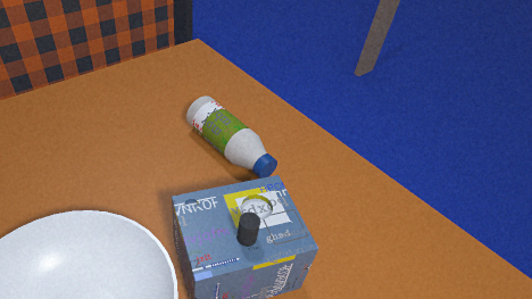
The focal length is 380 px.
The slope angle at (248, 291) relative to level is 90 deg.
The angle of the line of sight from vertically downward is 47 deg.
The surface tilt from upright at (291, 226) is 90 deg.
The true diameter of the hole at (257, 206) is 1.2 inches.
